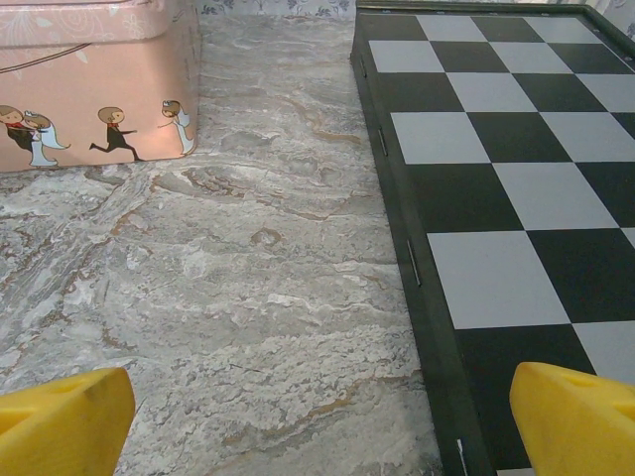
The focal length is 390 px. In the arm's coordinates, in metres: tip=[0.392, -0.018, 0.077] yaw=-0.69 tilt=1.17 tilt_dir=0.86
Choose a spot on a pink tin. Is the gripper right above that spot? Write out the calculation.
Pink tin: pixel (100, 73)
Spot straight below the gripper: (316, 444)
Gap right in the picture ≈ -0.104 m
Gap up in the picture ≈ 0.144 m
Picture right, in the arm's axes = (cos(yaw), sin(yaw)) = (cos(-0.69), sin(-0.69)) = (0.771, -0.637)
Picture up, in the arm's axes = (-sin(yaw), cos(yaw)) = (0.637, 0.771)
Move = gap right · picture right + gap up · picture up = -0.104 · (0.771, -0.637) + 0.144 · (0.637, 0.771) = (0.012, 0.177) m
New position = tip + move = (0.392, -0.018) + (0.012, 0.177) = (0.404, 0.159) m
Length of the move = √(0.012² + 0.177²) = 0.177 m
Lined up (within 0.02 m)? 0.177 ≥ 0.02, so no
